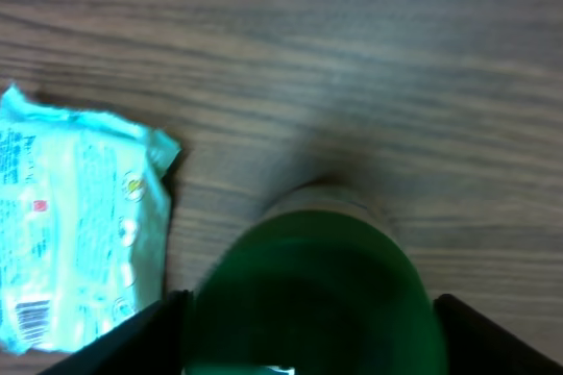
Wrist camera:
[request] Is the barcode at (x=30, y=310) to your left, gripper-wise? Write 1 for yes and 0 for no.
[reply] 1
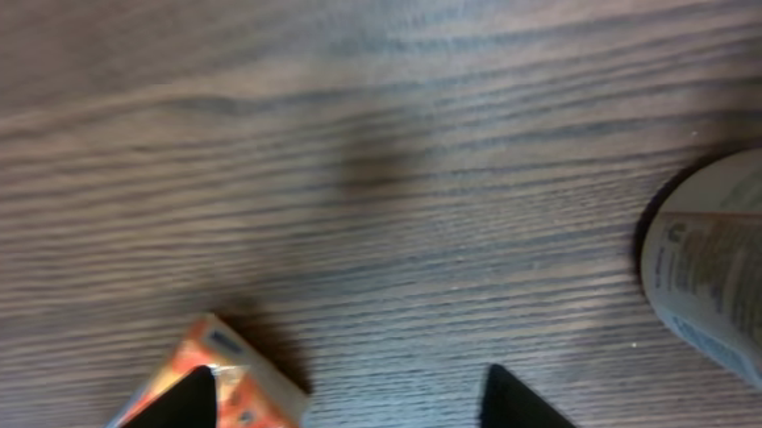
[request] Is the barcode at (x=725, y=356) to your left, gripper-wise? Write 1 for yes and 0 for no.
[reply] 0
